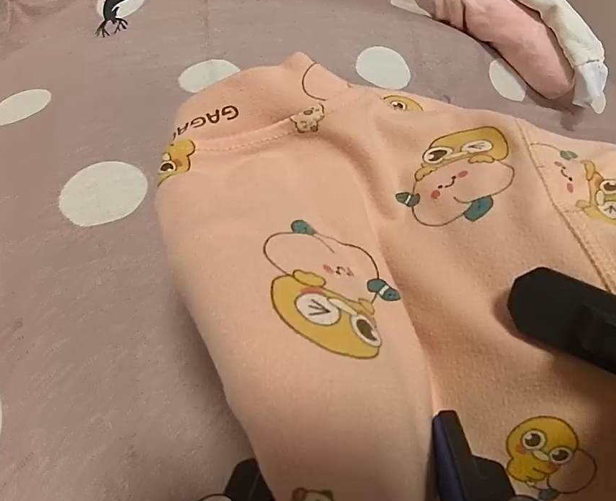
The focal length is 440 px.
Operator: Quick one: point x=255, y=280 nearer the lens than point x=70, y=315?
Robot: Yes.
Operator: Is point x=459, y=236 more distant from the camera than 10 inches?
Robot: No.
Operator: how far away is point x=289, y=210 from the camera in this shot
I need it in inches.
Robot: 4.9
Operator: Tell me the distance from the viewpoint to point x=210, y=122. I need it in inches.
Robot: 5.7
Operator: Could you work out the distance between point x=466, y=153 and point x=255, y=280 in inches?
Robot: 3.8
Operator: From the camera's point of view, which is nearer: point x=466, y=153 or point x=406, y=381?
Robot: point x=406, y=381
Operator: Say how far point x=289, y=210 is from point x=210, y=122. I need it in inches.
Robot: 1.9
